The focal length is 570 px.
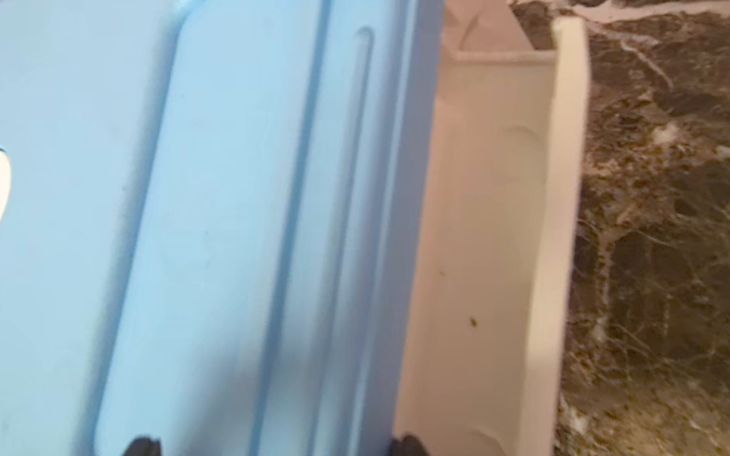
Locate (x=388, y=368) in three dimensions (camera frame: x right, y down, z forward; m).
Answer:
(0.003, 0.019, 0.092)

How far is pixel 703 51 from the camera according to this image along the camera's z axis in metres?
0.232

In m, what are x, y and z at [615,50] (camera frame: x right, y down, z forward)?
(0.101, -0.070, 0.249)

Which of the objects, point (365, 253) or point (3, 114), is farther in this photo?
point (3, 114)

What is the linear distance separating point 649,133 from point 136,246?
20.3 cm

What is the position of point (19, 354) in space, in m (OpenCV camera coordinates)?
(-0.083, 0.029, 0.130)

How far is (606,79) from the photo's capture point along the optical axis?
0.249 meters

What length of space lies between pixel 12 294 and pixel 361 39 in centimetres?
10.8

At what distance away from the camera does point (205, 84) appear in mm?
109

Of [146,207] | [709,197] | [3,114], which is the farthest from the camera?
[709,197]

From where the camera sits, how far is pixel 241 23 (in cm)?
10.7

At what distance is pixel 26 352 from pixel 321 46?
0.321 feet

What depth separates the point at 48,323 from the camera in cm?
12.6

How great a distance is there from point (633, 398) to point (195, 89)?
19.5 centimetres

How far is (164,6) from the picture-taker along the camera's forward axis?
4.60 inches

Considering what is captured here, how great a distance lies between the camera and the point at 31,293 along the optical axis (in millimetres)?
131

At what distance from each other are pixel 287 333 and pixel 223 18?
2.35 inches

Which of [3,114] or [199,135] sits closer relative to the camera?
[199,135]

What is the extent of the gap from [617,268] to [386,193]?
17.6 centimetres

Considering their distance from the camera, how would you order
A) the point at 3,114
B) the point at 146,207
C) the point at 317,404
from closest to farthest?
the point at 317,404, the point at 146,207, the point at 3,114

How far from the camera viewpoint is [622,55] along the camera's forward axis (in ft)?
0.811

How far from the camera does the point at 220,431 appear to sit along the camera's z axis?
9.5 centimetres

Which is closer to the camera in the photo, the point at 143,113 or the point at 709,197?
the point at 143,113
